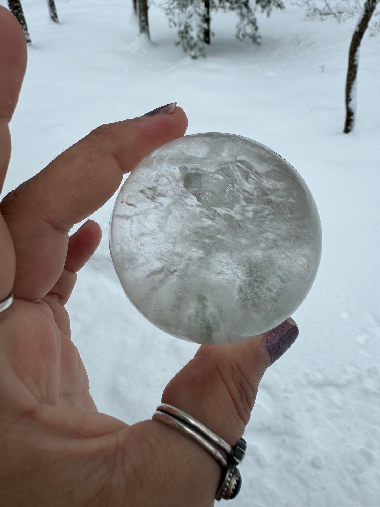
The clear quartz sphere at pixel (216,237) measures 5.8 cm across.
